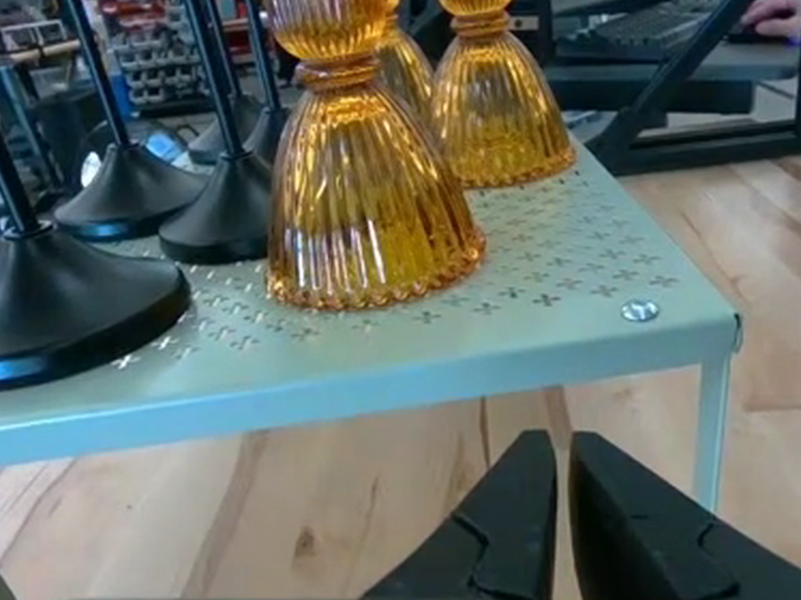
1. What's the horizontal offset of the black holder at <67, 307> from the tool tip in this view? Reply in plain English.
My estimate is 12.3 cm to the left.
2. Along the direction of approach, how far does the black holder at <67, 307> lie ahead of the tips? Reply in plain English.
7.5 cm ahead.
